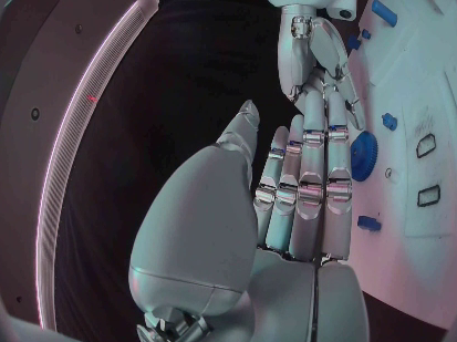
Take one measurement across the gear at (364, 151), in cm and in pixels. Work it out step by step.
Actual size ~ 5.8 cm
Endpoints: (364, 131), (364, 180)
Apparent size = 180 - 131 = 49 px
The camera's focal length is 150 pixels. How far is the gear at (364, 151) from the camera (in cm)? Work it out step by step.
Depth = focal length * actual size / apparent size = 150 * 5.8 / 49 = 17.8 cm
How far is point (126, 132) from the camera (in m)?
0.723
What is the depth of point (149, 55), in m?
0.806
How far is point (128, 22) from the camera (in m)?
0.776
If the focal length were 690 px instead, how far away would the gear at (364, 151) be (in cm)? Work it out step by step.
Depth = focal length * actual size / apparent size = 690 * 5.8 / 49 = 81.7 cm
